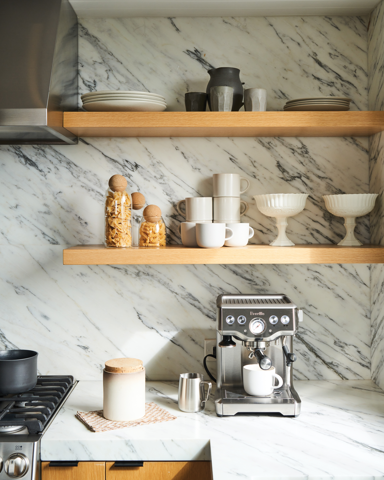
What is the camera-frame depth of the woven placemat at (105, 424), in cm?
132.4
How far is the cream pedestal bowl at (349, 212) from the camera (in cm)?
154.3
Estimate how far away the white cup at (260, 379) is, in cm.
137.6
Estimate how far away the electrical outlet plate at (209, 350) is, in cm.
168.5
